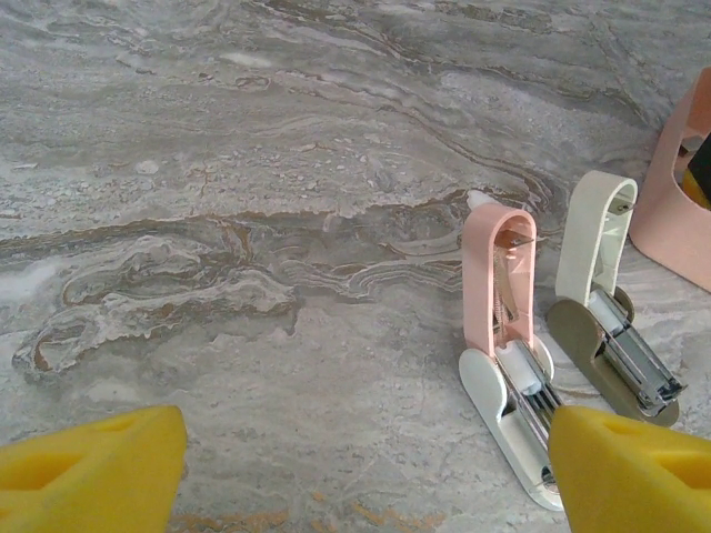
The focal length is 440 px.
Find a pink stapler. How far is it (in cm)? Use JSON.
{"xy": [504, 361], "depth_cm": 16.9}
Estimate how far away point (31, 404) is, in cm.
14.9
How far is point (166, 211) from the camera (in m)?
0.205
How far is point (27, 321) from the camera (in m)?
0.165
